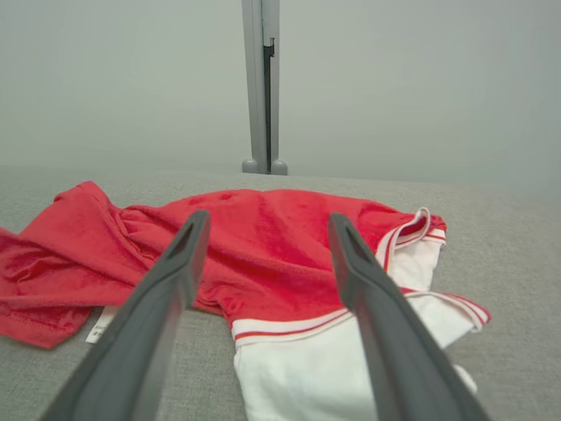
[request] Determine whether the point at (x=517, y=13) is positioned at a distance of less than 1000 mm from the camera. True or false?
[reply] true
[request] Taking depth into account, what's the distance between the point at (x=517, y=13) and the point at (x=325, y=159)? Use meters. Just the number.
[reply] 0.420
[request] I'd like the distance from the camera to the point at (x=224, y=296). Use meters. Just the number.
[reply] 0.217
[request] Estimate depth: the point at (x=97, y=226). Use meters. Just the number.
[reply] 0.246
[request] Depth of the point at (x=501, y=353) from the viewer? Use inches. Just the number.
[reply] 8.2
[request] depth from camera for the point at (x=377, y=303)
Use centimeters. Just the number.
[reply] 7.2
